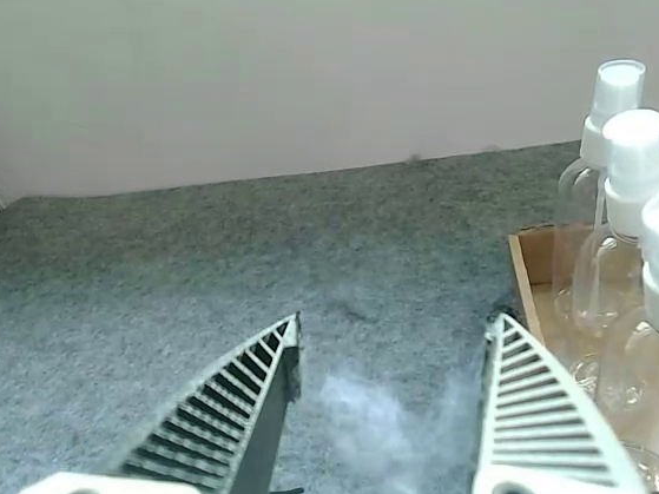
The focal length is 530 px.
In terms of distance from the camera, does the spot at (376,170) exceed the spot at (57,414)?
yes
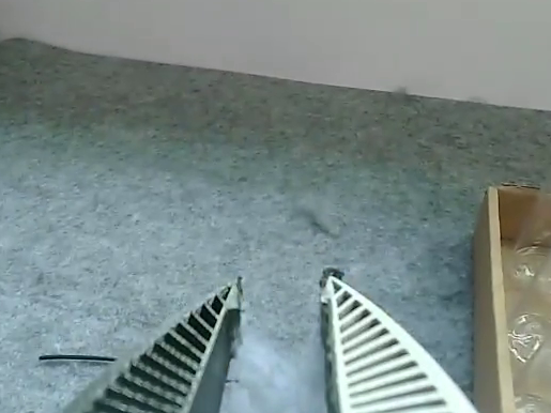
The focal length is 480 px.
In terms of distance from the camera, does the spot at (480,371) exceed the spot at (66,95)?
no
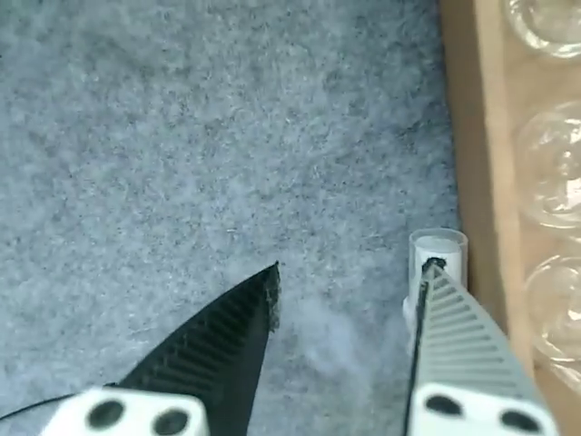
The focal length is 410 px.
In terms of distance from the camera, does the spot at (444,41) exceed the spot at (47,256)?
no
